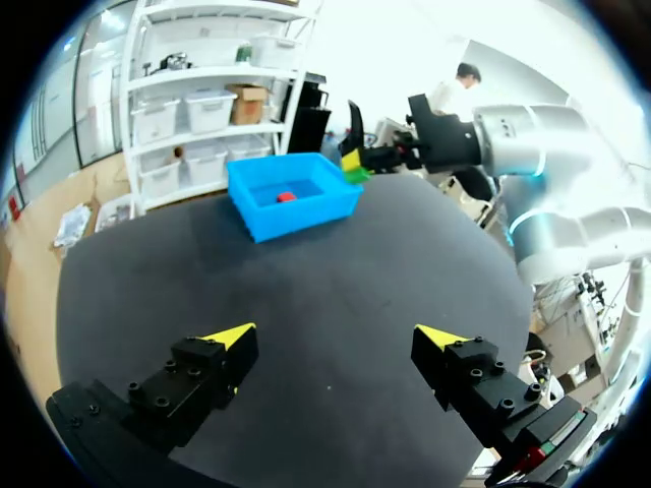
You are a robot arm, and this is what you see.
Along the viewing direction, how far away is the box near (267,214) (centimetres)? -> approximately 30.4 cm
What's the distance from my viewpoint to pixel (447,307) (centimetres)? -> approximately 35.9 cm
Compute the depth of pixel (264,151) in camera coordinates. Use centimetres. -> approximately 140.8 cm
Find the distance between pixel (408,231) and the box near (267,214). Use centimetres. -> approximately 34.0 cm
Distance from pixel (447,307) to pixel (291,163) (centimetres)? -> approximately 44.6 cm
